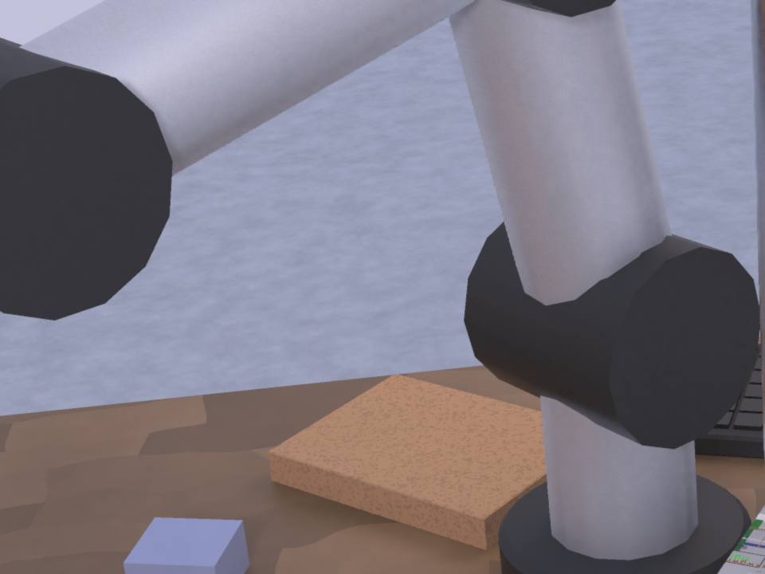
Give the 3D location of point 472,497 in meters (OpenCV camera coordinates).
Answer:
(0.050, 0.116, 1.016)

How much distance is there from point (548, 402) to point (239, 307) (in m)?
2.57

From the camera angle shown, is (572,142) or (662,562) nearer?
(572,142)

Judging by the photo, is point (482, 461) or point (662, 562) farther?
point (482, 461)

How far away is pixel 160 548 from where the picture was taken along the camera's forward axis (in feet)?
3.23

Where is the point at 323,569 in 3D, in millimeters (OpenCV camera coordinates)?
(-32, 154, 1002)

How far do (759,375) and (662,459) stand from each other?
0.25 m

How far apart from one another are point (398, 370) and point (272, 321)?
13.73 inches

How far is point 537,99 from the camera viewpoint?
0.80 meters

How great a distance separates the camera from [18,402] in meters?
3.16

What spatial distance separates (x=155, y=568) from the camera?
972 mm

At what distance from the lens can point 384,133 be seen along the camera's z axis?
4.34 meters

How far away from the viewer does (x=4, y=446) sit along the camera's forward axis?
1186 millimetres

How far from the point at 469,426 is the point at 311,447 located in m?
0.10

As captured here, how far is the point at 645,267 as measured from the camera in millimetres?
839

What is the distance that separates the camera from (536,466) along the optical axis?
1.04 m

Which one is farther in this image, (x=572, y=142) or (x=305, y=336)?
(x=305, y=336)
